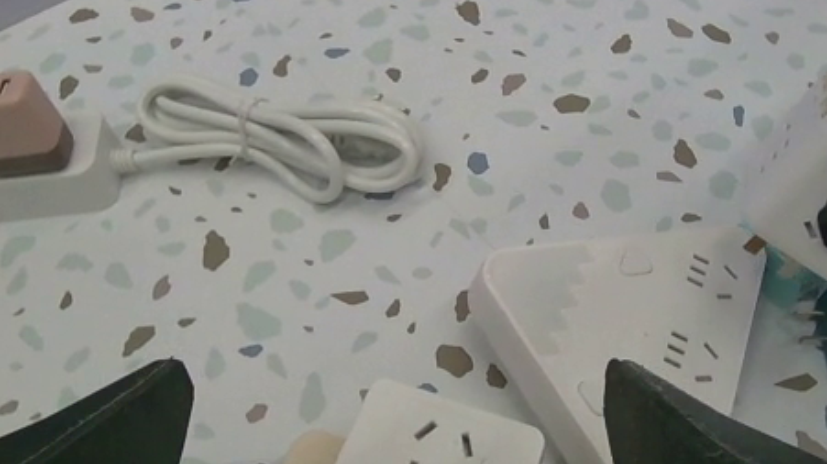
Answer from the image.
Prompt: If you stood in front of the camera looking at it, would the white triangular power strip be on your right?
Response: No.

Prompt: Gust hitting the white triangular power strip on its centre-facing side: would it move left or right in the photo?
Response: Right.

